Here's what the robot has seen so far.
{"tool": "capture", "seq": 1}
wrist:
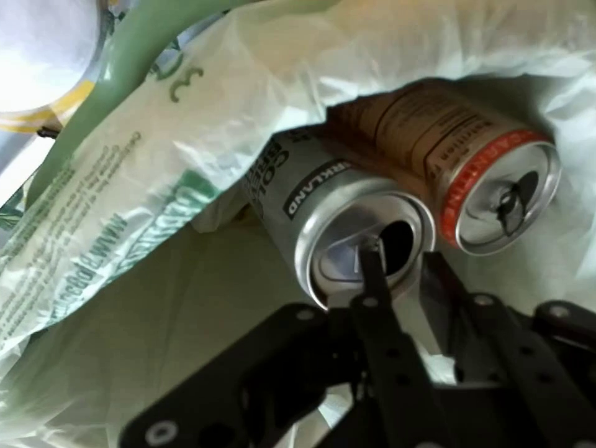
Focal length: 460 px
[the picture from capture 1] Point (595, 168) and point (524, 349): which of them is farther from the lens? point (595, 168)
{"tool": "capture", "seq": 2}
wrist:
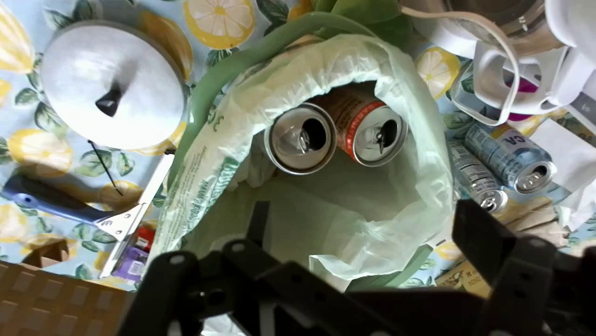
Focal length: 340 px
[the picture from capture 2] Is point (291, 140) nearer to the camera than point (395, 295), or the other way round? point (395, 295)
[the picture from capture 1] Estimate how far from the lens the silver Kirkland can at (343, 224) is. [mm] 167mm
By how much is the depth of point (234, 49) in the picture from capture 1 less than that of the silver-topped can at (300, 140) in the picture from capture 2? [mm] 135mm
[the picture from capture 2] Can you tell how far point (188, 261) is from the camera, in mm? 107mm
